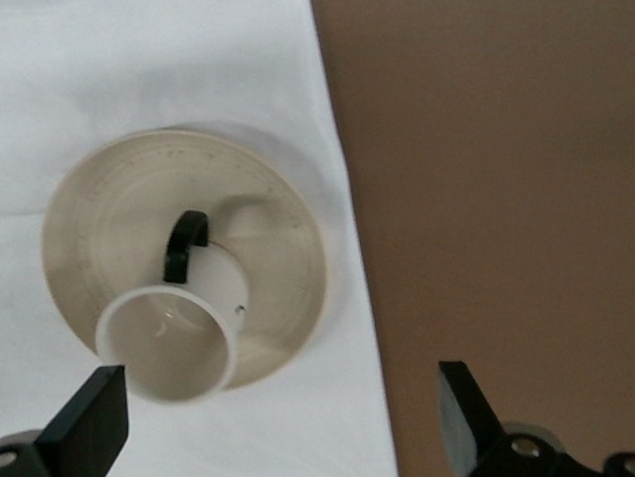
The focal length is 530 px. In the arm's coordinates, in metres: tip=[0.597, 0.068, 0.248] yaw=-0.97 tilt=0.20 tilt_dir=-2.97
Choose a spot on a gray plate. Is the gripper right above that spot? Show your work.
Gray plate: at (111, 220)
Going straight down, the gripper lands at: (327, 162)
Gap right in the image: about -0.178 m
Gap up in the image: about -0.049 m
Image right, in the arm's axes = (cos(yaw), sin(yaw)) = (cos(-0.97), sin(-0.97)) = (0.565, -0.825)
Image up, in the arm's axes = (-sin(yaw), cos(yaw)) = (0.825, 0.565)
Move = gap right * image right + gap up * image up = -0.178 * (0.565, -0.825) + (-0.049) * (0.825, 0.565) = (-0.141, 0.119) m
Target = tip + move = (0.597, 0.068) + (-0.141, 0.119) = (0.456, 0.187) m
Distance to move = sqrt((-0.141)^2 + 0.119^2) = 0.185 m
Lined up (within 0.02 m)? 0.185 >= 0.02, so no
